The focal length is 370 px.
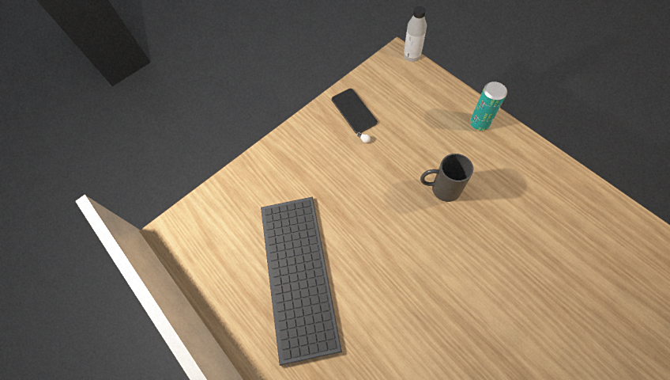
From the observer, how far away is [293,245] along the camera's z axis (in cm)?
86.9

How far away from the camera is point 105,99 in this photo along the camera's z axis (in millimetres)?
1973

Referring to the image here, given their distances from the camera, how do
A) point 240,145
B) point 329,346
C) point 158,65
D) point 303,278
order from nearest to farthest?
point 329,346 < point 303,278 < point 240,145 < point 158,65

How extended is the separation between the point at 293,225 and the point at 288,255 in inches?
2.92

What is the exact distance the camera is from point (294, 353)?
767 millimetres

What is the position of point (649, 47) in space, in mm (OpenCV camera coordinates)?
(1596, -719, 1899)

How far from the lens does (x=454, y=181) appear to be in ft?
2.67

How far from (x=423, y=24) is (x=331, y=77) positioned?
98.8cm

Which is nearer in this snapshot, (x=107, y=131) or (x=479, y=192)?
(x=479, y=192)

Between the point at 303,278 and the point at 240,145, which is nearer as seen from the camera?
the point at 303,278

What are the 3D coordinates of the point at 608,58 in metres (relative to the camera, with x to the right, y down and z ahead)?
(1.377, -0.658, 1.885)

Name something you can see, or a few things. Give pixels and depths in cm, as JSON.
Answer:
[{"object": "can", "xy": [488, 105], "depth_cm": 89.5}, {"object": "phone", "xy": [354, 111], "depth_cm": 103.1}, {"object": "keyboard", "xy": [299, 283], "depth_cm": 83.1}, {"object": "mug", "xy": [453, 171], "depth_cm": 90.5}]

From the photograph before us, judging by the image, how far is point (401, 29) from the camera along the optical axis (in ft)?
6.76

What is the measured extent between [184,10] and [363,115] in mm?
1779

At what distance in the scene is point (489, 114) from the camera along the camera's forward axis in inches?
36.25

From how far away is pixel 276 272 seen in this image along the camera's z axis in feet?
2.76

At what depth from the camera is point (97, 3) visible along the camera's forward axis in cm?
169.6

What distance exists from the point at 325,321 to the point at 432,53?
1.63 metres
